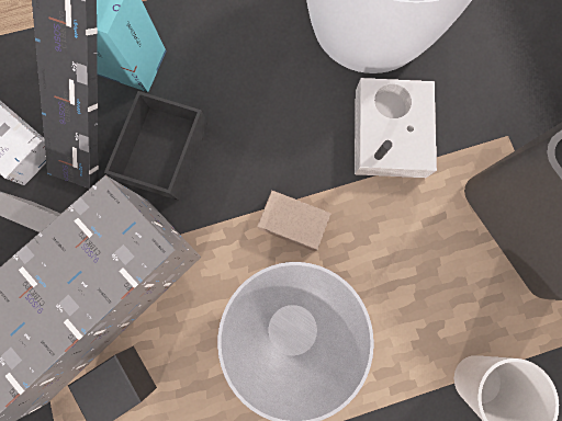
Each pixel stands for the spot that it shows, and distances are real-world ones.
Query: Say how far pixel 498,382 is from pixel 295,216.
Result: 0.29 m
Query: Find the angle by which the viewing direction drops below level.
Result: 80 deg
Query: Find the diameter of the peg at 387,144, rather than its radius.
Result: 0.01 m
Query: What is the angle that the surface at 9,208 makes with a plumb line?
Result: 90 deg
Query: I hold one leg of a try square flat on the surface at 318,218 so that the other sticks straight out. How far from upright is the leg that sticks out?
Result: 0 deg
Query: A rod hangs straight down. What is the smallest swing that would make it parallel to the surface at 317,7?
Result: 5 deg
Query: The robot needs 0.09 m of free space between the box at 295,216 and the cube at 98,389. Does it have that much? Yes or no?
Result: yes
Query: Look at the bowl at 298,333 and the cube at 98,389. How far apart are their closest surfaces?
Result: 0.09 m
